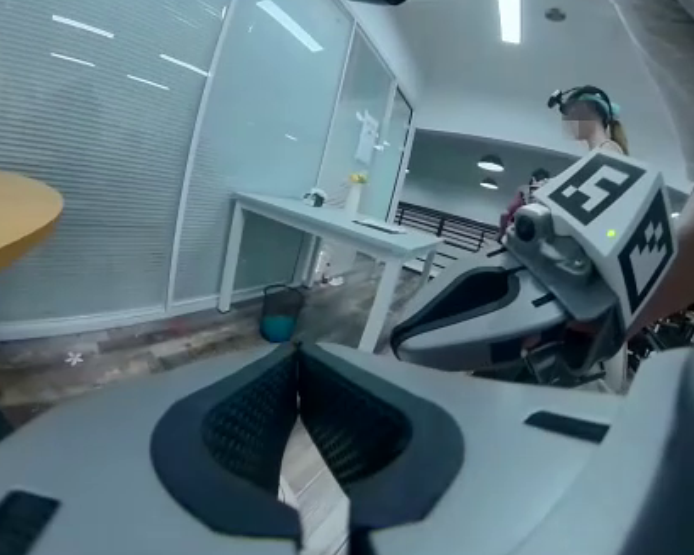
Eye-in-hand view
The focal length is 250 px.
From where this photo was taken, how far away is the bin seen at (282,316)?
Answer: That's 1.41 m.
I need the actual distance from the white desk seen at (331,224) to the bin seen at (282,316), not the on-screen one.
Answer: Approximately 0.65 m.
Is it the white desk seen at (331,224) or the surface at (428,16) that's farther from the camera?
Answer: The surface at (428,16) sits farther back.
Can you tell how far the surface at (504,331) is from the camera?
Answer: It's 0.14 m away.
